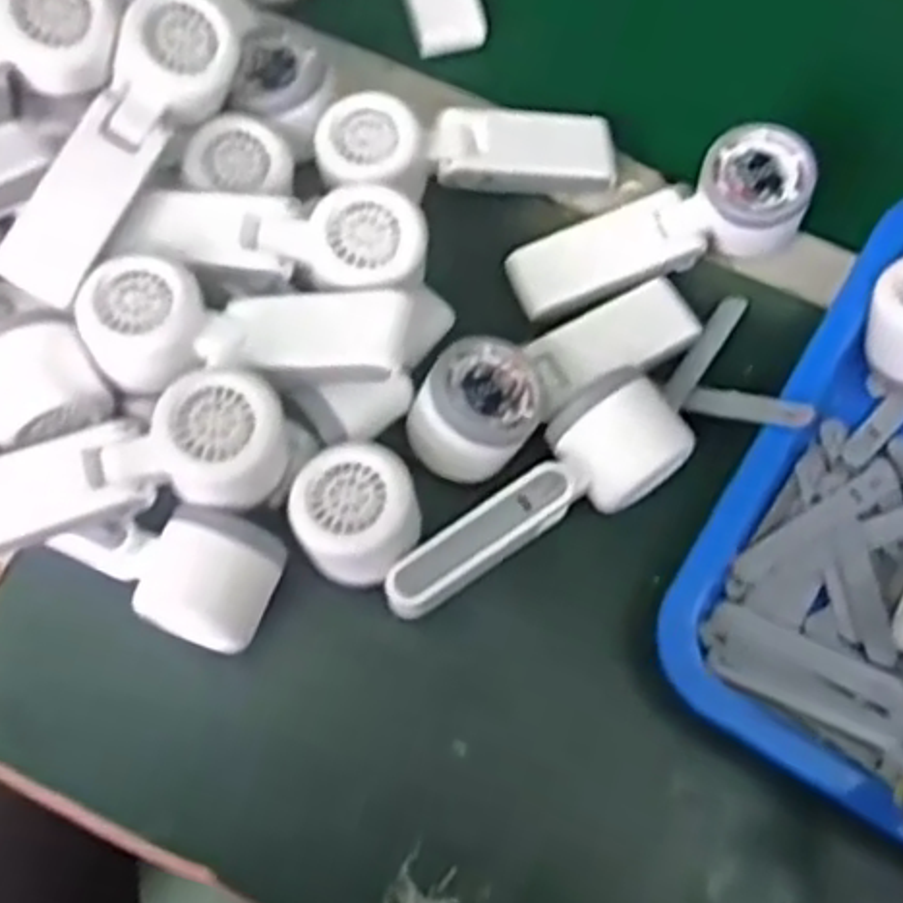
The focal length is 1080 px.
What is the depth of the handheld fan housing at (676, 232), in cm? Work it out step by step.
Opposite edges: (525, 316), (814, 153)
Real size ≈ 18.2 cm
Apparent size = √((814 − 525)² + (316 − 153)²) = 332 px
Depth = focal length × real size / apparent size = 1080 × 18.2 / 332 = 59.2 cm
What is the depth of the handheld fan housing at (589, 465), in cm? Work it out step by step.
Opposite edges: (401, 619), (667, 401)
Real size ≈ 16.8 cm
Apparent size = √((667 − 401)² + (619 − 401)²) = 344 px
Depth = focal length × real size / apparent size = 1080 × 16.8 / 344 = 52.7 cm
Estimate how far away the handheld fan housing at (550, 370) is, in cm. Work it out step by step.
Opposite edges: (413, 452), (669, 281)
Real size ≈ 15.9 cm
Apparent size = √((669 − 413)² + (452 − 281)²) = 308 px
Depth = focal length × real size / apparent size = 1080 × 15.9 / 308 = 55.8 cm
